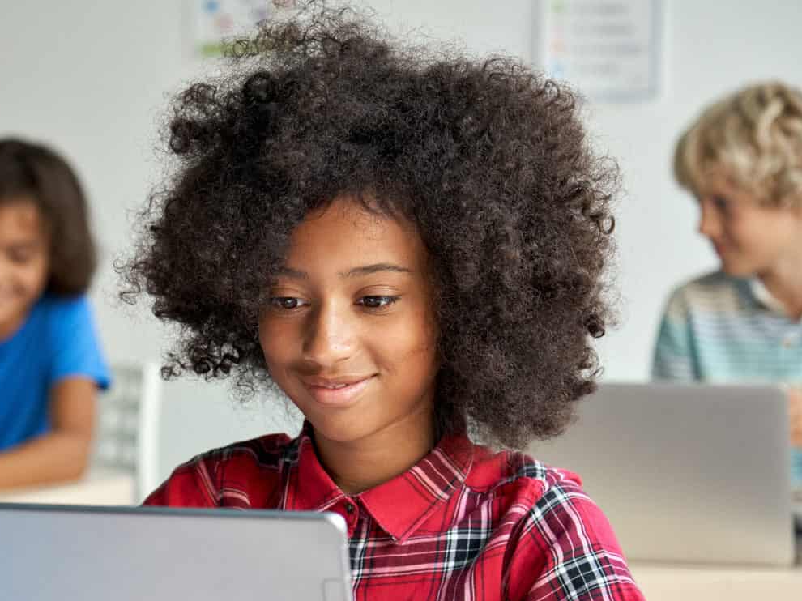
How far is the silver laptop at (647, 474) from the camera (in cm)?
177.7
